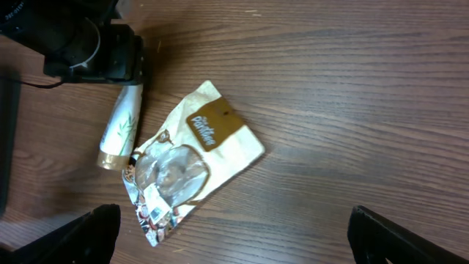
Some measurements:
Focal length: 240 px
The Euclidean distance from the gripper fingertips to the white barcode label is thirty-one centimetres.
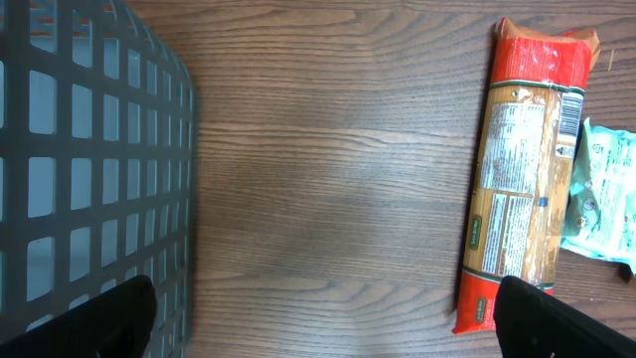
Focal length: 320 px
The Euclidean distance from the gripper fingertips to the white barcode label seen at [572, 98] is thirty-two centimetres.
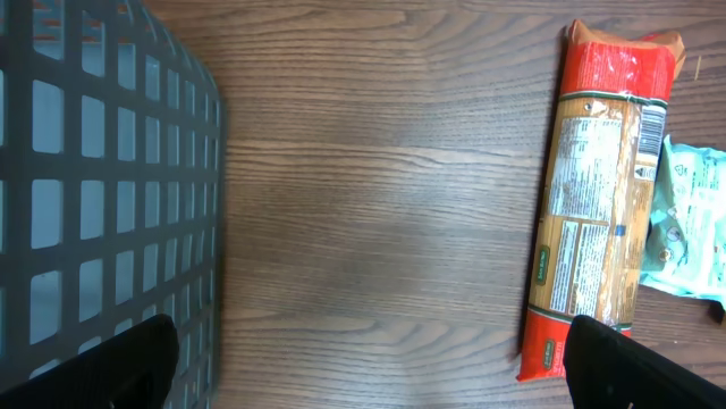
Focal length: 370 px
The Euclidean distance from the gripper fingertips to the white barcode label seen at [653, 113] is thirty-two centimetres.
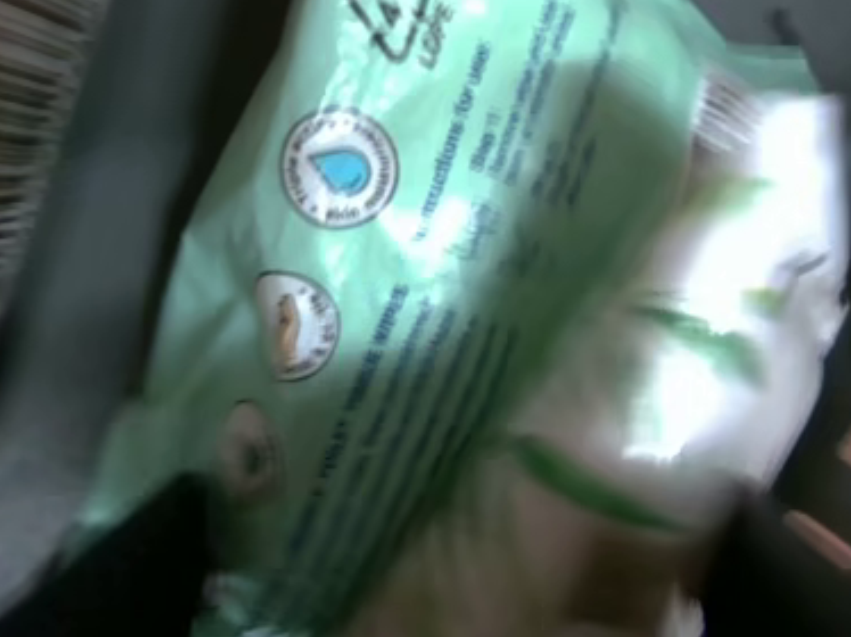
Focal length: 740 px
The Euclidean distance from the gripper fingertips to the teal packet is four centimetres.
